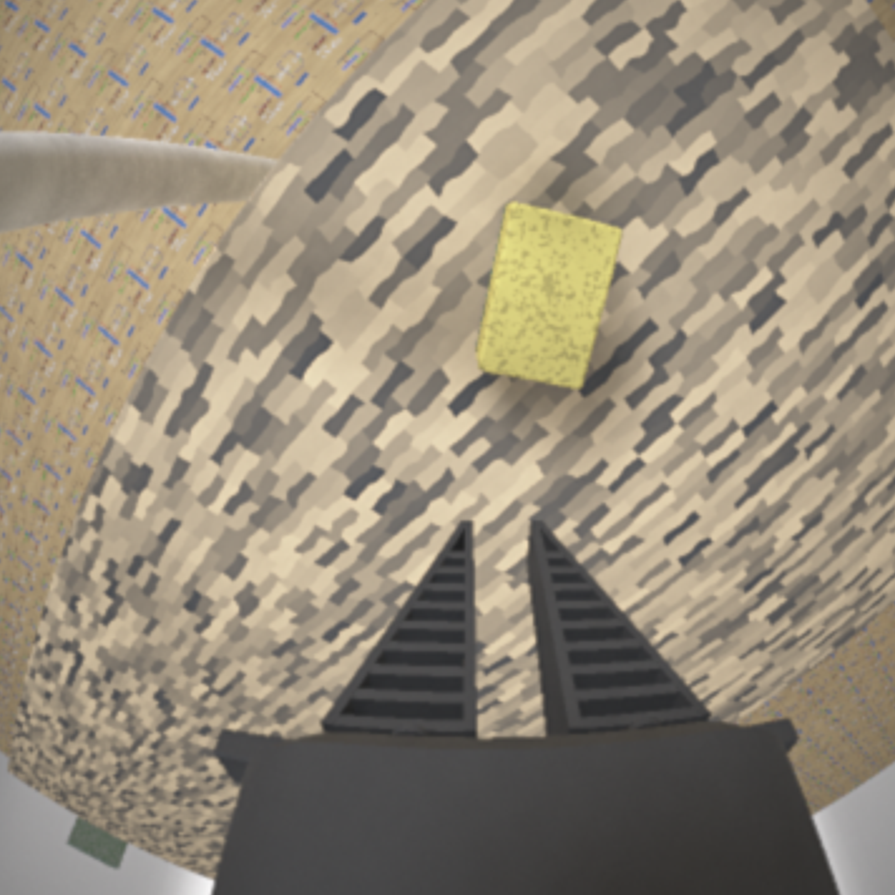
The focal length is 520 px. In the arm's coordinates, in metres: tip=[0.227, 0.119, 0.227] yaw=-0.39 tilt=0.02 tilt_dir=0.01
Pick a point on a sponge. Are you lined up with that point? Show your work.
Sponge: at (546, 295)
Going straight down, the gripper lands at: (474, 343)
Gap right in the image: about 0.035 m
Gap up in the image: about 0.037 m
Image right, in the arm's axes = (cos(yaw), sin(yaw)) = (cos(-0.39), sin(-0.39)) = (0.925, -0.380)
Image up, in the arm's axes = (-sin(yaw), cos(yaw)) = (0.380, 0.925)
Move = gap right * image right + gap up * image up = 0.035 * (0.925, -0.380) + 0.037 * (0.380, 0.925) = (0.046, 0.021) m
Goal = tip + move = (0.227, 0.119) + (0.046, 0.021) = (0.273, 0.140) m
Distance to move = sqrt(0.046^2 + 0.021^2) = 0.051 m
Lined up (within 0.02 m)? 0.051 >= 0.02, so no
